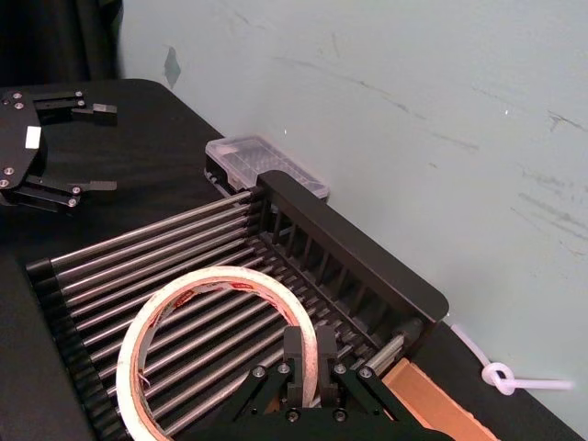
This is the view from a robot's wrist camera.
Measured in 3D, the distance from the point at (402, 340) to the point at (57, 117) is 33 cm.
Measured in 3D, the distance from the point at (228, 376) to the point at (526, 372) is 26 cm.
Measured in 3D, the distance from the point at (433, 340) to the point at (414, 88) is 24 cm.
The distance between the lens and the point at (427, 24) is 30 cm.
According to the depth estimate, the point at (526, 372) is 32 cm from the camera.
